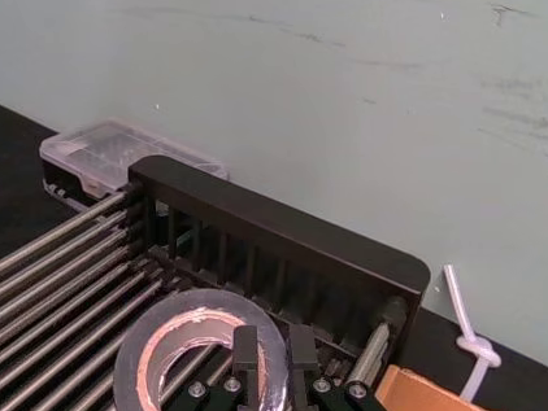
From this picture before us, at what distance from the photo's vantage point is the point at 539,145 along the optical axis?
0.312 meters

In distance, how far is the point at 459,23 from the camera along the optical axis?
0.308 m

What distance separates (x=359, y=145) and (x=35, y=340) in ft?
0.846

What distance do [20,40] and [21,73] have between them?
0.041 m

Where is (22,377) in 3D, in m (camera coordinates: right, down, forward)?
(-0.148, 0.102, 0.298)

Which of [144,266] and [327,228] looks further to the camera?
[144,266]

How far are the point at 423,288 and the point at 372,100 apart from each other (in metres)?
0.142

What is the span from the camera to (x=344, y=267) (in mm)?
299

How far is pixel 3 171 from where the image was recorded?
1.650 feet

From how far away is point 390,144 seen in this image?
1.200 ft

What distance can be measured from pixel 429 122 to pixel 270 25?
0.451 ft

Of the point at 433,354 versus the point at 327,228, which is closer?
the point at 327,228

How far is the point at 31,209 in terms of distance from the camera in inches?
17.87

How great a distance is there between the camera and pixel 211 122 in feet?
1.481

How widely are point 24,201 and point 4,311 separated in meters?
0.199

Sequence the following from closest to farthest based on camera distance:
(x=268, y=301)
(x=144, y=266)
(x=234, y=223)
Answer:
(x=234, y=223) → (x=268, y=301) → (x=144, y=266)

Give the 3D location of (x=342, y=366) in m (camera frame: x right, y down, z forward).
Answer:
(0.043, 0.101, 0.327)

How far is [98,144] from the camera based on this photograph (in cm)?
46.3

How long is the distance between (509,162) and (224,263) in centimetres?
19.9

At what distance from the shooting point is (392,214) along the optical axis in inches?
15.30

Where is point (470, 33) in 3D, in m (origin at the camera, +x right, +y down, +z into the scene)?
(0.118, -0.104, 0.307)

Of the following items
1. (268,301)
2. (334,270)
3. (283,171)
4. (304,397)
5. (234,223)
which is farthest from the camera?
(283,171)

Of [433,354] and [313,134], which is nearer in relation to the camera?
[433,354]
